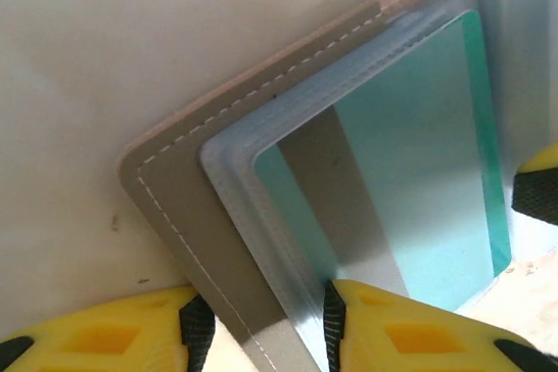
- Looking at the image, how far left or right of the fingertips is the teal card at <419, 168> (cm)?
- I'd say 3.5 centimeters right.
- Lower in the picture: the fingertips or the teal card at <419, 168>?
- The fingertips are lower in the picture.
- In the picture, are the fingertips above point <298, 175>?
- No.
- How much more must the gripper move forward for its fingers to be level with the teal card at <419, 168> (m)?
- 0.011 meters along the approach axis.
